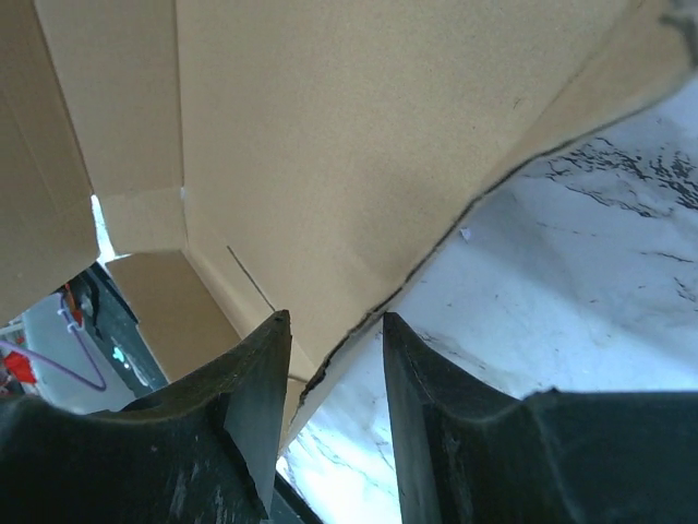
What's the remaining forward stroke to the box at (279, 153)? About 10.9 centimetres, forward only.
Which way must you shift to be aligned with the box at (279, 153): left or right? The answer is left.
